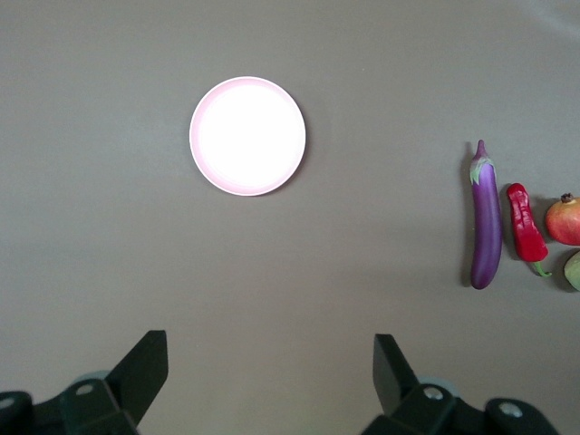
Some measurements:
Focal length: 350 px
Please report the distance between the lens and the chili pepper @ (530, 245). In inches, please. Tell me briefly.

In camera coordinates, the chili pepper @ (530, 245) has a depth of 22.7 in.

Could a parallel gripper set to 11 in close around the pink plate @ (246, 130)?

Yep

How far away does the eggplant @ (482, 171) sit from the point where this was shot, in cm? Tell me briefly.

The distance from the camera to the eggplant @ (482, 171) is 56.9 cm.

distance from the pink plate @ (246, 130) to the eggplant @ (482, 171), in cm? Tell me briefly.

Taking depth into account, the pink plate @ (246, 130) and the eggplant @ (482, 171) are 39.8 cm apart.

